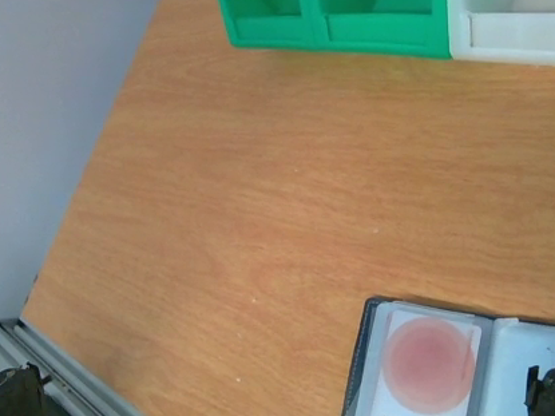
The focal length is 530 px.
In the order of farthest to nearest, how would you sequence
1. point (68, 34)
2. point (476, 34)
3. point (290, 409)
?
point (68, 34) > point (290, 409) > point (476, 34)

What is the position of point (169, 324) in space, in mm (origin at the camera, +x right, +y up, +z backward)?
(-97, -104, -469)

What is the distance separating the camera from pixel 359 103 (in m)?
0.418

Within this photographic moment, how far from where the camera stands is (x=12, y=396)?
0.085m

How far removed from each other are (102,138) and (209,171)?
0.238 m

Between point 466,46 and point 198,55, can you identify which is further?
point 198,55

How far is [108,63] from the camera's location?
75.3cm

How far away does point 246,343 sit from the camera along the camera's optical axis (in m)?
0.404

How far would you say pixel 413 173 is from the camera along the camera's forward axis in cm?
36.3

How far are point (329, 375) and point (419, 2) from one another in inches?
11.39

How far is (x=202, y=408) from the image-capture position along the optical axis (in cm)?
41.0

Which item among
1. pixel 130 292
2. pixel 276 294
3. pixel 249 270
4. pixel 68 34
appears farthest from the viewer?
pixel 68 34

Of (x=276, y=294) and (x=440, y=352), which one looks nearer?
(x=440, y=352)

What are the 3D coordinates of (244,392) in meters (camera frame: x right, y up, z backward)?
(-0.025, -0.137, -0.389)

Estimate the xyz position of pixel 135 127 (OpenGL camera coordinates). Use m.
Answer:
(-0.170, 0.096, -0.634)

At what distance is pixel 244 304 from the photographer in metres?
0.420

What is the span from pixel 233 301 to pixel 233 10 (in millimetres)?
268

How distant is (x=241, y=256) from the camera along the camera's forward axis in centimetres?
44.2

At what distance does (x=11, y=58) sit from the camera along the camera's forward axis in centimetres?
66.6

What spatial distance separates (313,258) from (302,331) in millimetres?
54

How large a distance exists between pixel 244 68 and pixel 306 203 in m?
0.190

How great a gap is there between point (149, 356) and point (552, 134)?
14.47 inches

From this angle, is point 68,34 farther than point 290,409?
Yes
